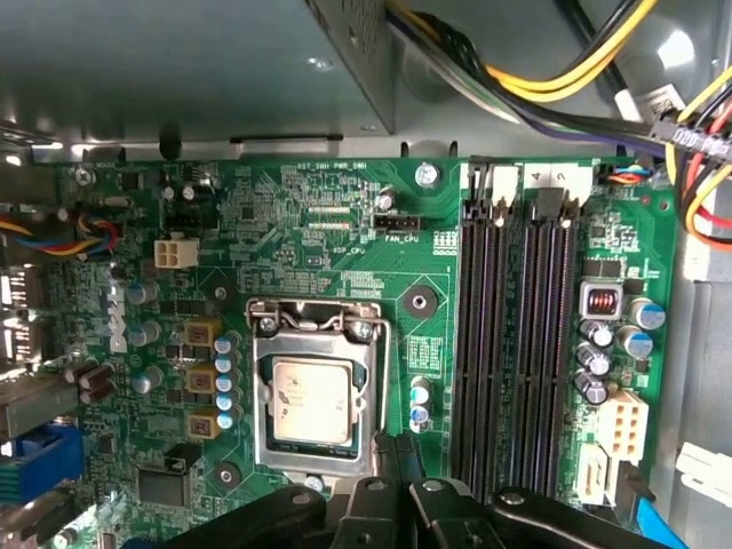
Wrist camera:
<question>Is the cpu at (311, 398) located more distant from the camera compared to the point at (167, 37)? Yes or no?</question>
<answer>yes</answer>
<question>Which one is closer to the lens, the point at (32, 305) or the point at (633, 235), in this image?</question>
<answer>point at (633, 235)</answer>
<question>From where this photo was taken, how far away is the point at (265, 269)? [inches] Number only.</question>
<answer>6.8</answer>
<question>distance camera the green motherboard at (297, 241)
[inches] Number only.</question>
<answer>6.6</answer>
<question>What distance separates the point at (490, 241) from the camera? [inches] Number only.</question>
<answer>5.9</answer>
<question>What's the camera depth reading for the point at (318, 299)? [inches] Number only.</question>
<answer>6.7</answer>
